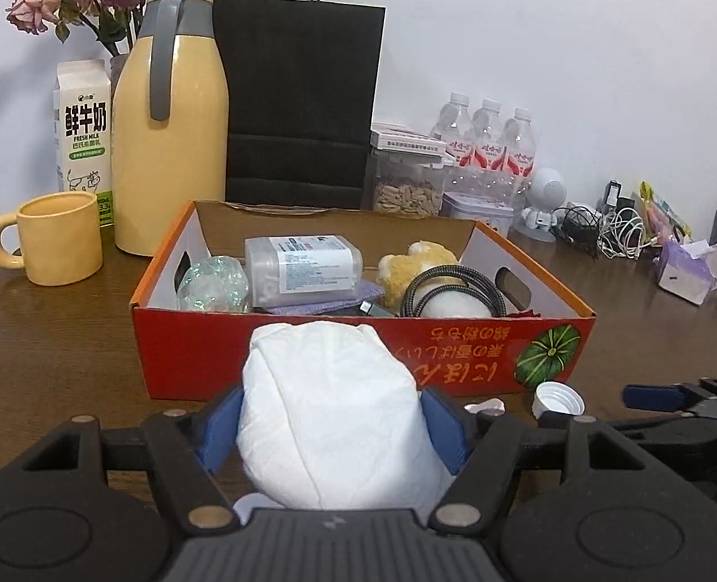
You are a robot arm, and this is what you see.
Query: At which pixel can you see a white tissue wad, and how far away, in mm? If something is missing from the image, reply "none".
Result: (332, 420), 123 mm
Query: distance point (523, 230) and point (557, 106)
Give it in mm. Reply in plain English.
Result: Roughly 257 mm in a straight line.
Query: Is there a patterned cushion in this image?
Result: no
